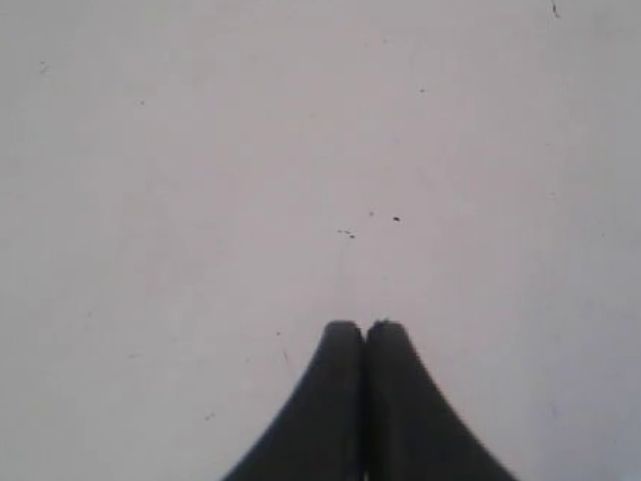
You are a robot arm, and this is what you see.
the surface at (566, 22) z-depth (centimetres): 42.8
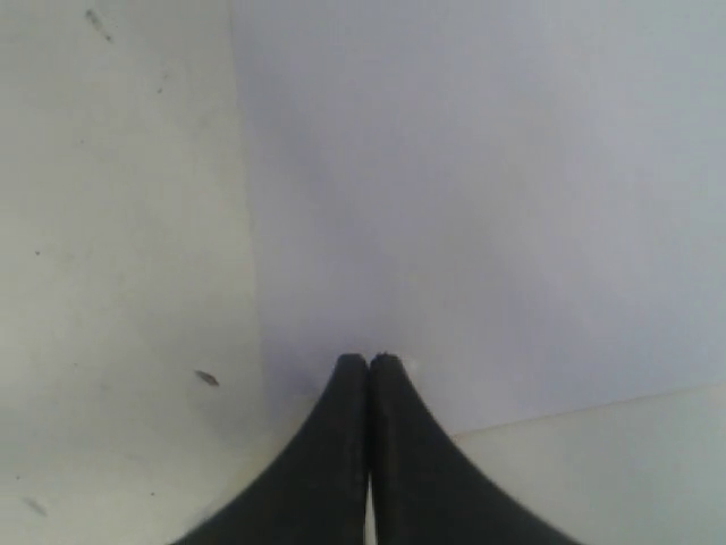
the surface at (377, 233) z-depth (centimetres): 13.5
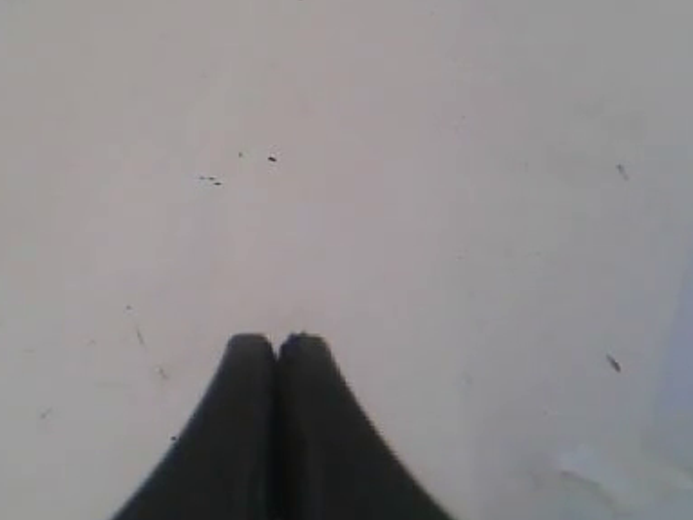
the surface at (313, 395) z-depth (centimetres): 9.9
